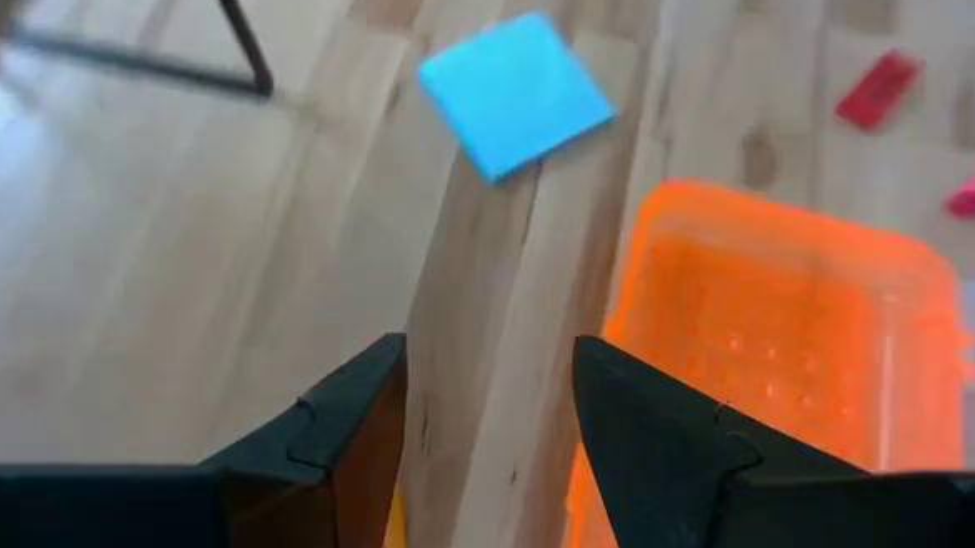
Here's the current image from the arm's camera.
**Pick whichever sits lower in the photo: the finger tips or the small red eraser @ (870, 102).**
the finger tips

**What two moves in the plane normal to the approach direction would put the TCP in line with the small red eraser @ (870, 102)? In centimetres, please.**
right by 21.5, then up by 4.2

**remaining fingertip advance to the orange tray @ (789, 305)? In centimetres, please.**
13.3

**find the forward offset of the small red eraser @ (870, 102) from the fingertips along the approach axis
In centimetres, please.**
20.4

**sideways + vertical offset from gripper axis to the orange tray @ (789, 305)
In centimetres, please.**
right by 14.7, then down by 4.6

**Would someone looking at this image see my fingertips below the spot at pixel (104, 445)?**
no

